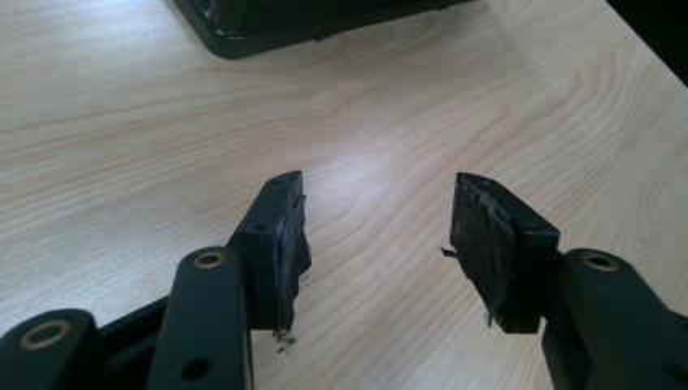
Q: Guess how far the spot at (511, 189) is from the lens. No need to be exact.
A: Estimated at 0.22 metres.
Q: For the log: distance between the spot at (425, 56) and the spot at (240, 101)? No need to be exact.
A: About 0.14 metres apart.
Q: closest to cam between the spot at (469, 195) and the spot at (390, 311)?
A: The spot at (469, 195), it seems.
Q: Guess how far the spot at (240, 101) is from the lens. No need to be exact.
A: The depth is 0.17 metres.
